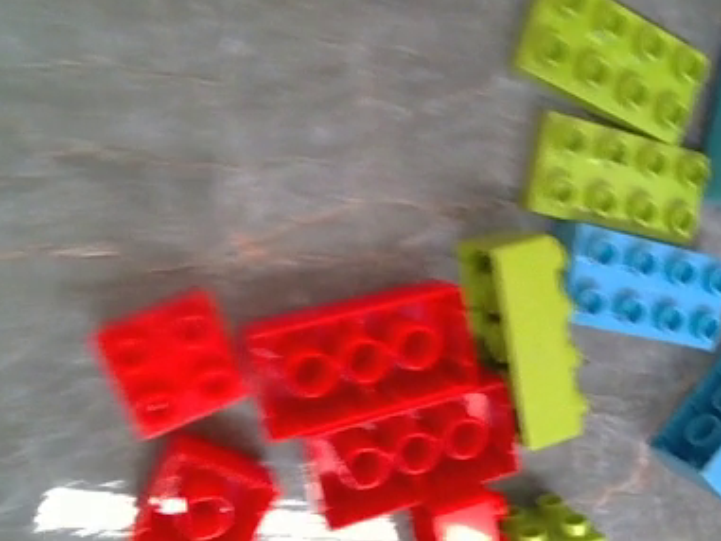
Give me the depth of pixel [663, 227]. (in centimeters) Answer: From where the picture was taken, pixel [663, 227] is about 24.7 centimetres away.
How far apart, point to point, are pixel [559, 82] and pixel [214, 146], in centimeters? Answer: The actual distance between pixel [559, 82] and pixel [214, 146] is close to 10.6 centimetres.
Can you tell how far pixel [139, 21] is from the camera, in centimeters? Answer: The z-distance from the camera to pixel [139, 21] is 21.1 centimetres.
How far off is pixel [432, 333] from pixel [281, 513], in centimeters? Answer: Pixel [281, 513] and pixel [432, 333] are 7.7 centimetres apart.
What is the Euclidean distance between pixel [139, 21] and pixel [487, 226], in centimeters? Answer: In the real scene, pixel [139, 21] and pixel [487, 226] are separated by 11.6 centimetres, point to point.
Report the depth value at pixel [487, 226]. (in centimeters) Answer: The scene depth at pixel [487, 226] is 24.2 centimetres.
